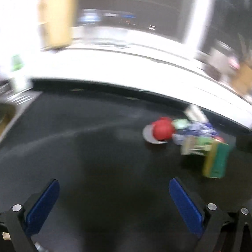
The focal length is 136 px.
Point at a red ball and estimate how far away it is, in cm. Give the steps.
Pixel: (163, 129)
Endpoints: (159, 118), (166, 140)
Size in pixels = √((166 − 159)² + (140 − 118)²) = 23 px
Physical size ≈ 6.1 cm
Depth = focal length × physical size ÷ size in pixels = 136 × 6.1 ÷ 23 = 36.1 cm
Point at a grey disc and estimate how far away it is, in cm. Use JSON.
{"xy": [148, 135], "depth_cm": 38.6}
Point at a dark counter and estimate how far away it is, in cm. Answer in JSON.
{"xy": [90, 152], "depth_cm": 33.1}
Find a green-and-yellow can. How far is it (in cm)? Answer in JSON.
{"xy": [216, 161], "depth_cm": 28.7}
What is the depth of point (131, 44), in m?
0.418
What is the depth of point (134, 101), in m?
0.489
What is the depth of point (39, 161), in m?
0.296
